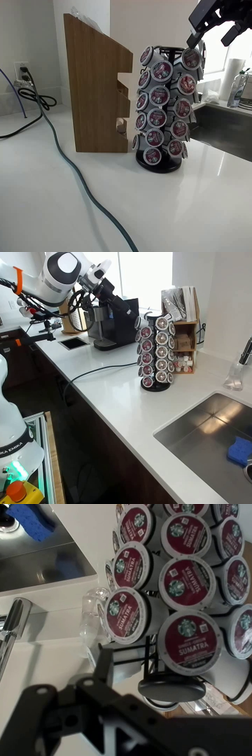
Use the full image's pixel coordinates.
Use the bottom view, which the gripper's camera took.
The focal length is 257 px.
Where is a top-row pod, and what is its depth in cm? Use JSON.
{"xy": [190, 642], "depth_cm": 19.0}
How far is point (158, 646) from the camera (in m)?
0.190
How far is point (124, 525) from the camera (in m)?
0.284
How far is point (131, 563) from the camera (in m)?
0.246
